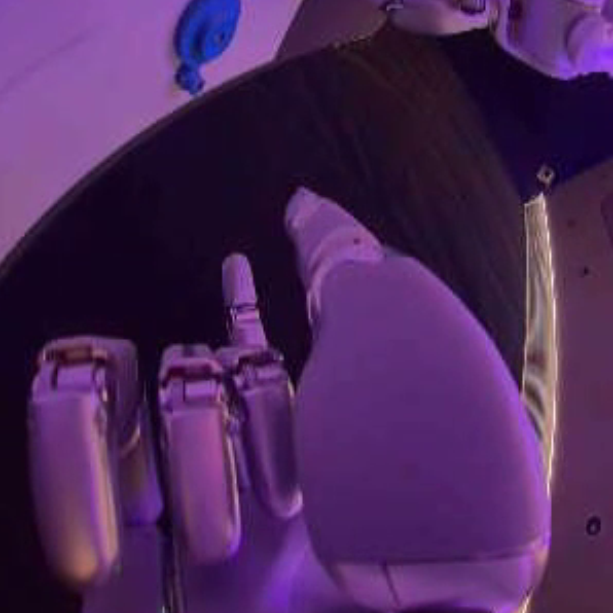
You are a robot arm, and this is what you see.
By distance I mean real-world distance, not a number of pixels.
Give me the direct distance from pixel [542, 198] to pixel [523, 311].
1.11 m

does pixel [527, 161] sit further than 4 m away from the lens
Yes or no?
No

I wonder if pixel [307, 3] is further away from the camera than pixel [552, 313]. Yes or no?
No

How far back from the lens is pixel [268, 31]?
0.24 m

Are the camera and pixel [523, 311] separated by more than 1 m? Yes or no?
Yes

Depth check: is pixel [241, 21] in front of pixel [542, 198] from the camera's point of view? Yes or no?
Yes

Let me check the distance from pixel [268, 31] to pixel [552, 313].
2.44 m

